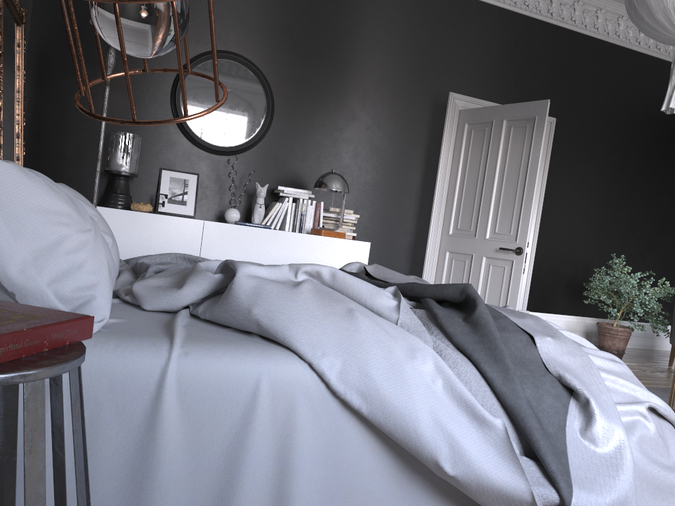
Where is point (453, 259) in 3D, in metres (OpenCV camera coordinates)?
(1.20, -0.06, 6.06)

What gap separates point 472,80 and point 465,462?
525cm

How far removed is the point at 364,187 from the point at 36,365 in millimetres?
5057

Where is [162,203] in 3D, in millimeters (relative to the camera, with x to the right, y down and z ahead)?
(-1487, -522, 4967)

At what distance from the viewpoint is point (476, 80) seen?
6165 mm

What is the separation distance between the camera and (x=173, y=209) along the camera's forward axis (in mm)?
5116

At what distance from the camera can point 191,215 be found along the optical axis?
517 centimetres

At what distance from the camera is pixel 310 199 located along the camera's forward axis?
5654 mm

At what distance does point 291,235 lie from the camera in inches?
195

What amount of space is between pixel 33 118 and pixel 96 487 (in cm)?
414

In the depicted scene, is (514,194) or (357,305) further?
(514,194)

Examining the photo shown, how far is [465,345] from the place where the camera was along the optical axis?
190cm

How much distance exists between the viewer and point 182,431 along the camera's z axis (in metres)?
1.57

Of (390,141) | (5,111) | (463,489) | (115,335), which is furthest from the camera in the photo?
(390,141)

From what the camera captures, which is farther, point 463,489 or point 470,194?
point 470,194

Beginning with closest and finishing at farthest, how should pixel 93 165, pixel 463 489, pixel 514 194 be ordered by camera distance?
pixel 463 489 < pixel 93 165 < pixel 514 194

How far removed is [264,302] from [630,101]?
21.8 ft

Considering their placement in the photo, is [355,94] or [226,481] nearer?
[226,481]

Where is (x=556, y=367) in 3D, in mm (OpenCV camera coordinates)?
(718, 339, 1916)

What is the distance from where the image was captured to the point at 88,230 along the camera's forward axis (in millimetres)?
1726

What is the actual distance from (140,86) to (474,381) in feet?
14.0

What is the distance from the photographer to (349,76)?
18.6 ft

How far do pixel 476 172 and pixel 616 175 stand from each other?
2.20 meters
